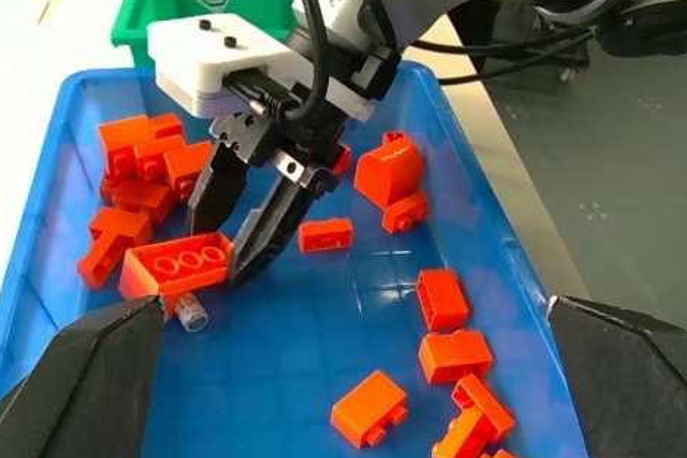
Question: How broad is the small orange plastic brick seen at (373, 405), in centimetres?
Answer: 2.1 cm

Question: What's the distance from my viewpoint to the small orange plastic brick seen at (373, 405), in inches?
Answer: 10.0 in

